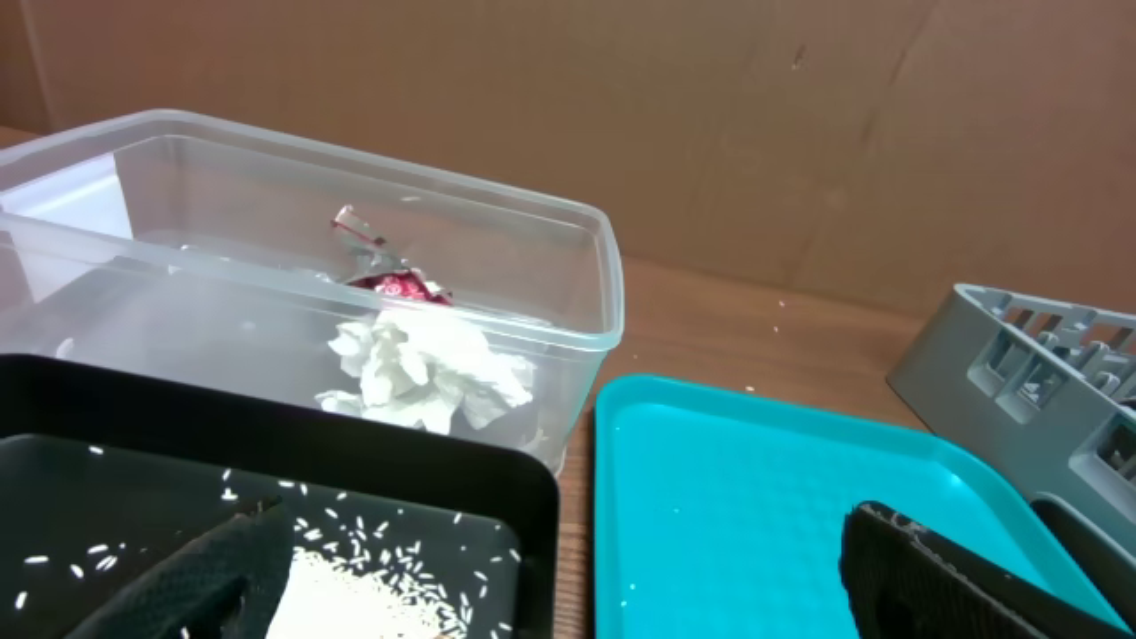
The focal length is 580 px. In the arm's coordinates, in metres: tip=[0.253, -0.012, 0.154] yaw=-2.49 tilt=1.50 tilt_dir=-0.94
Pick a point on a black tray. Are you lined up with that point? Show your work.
Black tray: at (125, 496)
Where the gripper would land if it went straight down: below the image
Offset right in the image ≈ -0.161 m
Offset up in the image ≈ 0.113 m
Image right, in the arm's axes = (cos(yaw), sin(yaw)) = (cos(-2.49), sin(-2.49)) = (-0.795, -0.606)
Image up, in the arm's axes = (-sin(yaw), cos(yaw)) = (0.606, -0.795)
Move = offset right * image right + offset up * image up = -0.161 * (-0.795, -0.606) + 0.113 * (0.606, -0.795) = (0.196, 0.008) m
Goal = tip + move = (0.253, -0.012) + (0.196, 0.008) = (0.449, -0.004) m
Length of the move = sqrt(0.196^2 + 0.008^2) = 0.196 m
Lined up (within 0.02 m)? 0.196 >= 0.02, so no
